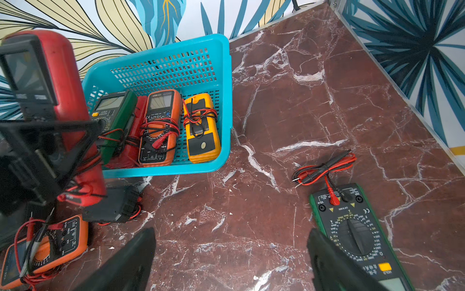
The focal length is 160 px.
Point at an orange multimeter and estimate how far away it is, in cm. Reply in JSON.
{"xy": [160, 132], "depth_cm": 35.3}
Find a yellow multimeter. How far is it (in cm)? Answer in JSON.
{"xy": [201, 115], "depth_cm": 34.5}
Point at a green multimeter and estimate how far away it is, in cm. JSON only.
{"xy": [347, 222], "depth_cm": 24.3}
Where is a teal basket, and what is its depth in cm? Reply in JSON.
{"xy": [188, 66], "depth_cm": 38.4}
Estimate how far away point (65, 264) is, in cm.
35.8
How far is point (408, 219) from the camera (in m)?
0.25
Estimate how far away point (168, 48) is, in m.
0.35
